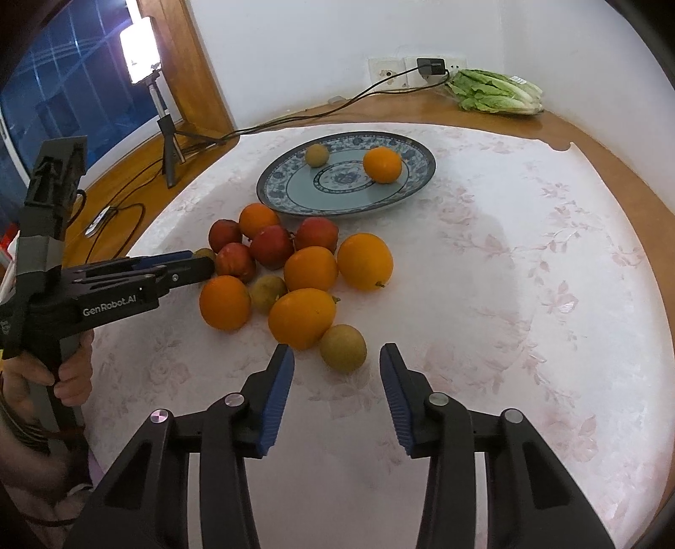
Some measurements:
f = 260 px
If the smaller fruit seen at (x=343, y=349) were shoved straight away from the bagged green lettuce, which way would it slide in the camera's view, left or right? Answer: Left
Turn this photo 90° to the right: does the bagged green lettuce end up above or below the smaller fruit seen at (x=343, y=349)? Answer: Below
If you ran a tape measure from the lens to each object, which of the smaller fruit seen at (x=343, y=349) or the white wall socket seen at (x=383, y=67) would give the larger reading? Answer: The white wall socket
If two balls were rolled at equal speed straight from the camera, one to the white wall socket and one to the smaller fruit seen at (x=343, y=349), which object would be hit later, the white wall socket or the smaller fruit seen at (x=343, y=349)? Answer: The white wall socket
